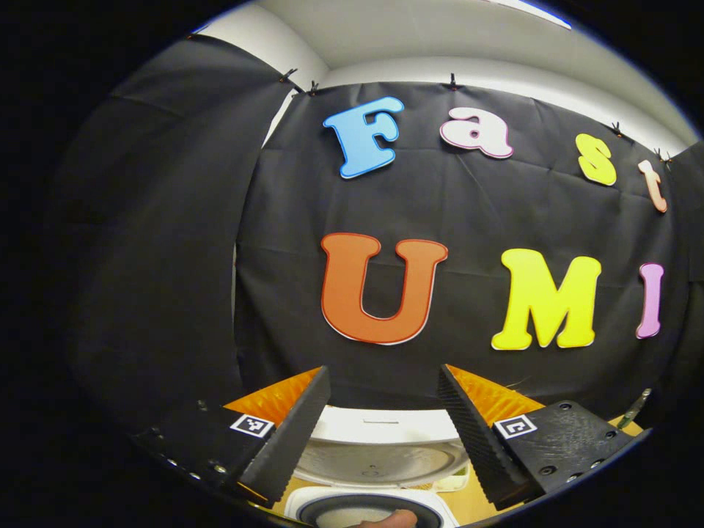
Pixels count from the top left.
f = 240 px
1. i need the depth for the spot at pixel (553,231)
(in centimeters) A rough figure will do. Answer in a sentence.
Along the camera's viewing axis, the spot at pixel (553,231) is 46 centimeters out.
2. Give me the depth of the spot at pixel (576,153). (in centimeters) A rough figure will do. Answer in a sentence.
The camera sees the spot at pixel (576,153) at a depth of 43 centimeters.
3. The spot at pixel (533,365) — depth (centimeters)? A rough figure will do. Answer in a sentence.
The camera is separated from the spot at pixel (533,365) by 42 centimeters.
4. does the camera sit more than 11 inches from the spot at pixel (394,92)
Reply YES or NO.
YES
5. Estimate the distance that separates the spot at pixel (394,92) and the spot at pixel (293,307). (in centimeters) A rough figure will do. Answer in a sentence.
The spot at pixel (293,307) lies at a distance from the spot at pixel (394,92) of about 91 centimeters.
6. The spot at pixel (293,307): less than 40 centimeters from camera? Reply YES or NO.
NO
